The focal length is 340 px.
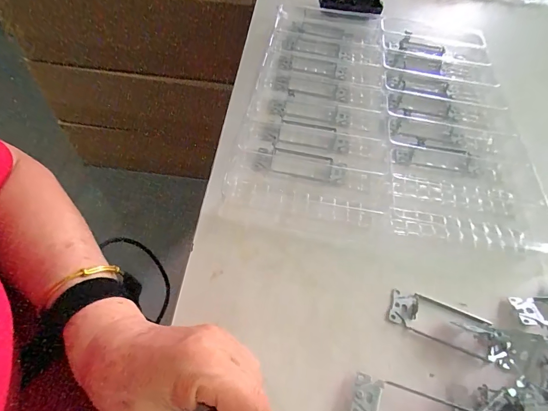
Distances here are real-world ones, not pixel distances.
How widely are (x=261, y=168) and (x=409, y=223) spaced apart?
0.171 m

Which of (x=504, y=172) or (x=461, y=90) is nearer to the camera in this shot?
(x=504, y=172)

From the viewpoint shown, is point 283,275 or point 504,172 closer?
point 283,275

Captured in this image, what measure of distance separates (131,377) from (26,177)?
0.722 feet

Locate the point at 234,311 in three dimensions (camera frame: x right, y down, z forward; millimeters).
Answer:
(-34, 93, 300)

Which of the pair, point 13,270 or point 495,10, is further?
point 495,10

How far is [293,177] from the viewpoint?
0.388 meters

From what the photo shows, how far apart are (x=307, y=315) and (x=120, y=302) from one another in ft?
0.504

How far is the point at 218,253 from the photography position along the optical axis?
330 mm

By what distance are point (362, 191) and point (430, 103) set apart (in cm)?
18.0

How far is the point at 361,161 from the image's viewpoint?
41.5 cm

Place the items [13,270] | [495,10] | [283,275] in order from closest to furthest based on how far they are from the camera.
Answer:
[13,270] < [283,275] < [495,10]

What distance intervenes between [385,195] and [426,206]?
0.047 metres

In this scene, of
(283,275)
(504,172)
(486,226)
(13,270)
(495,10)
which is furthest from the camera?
(495,10)

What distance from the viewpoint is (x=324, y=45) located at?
534 millimetres

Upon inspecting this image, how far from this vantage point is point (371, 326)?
299 millimetres

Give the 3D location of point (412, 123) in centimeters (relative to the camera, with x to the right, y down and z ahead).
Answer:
(17.4, -10.3, 43.1)

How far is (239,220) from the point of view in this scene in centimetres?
35.6

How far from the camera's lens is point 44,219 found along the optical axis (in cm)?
28.7

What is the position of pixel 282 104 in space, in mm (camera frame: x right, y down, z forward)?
(11, -132, 451)

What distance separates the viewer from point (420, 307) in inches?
12.15

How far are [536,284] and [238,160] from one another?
326mm

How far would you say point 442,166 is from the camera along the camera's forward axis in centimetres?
40.6
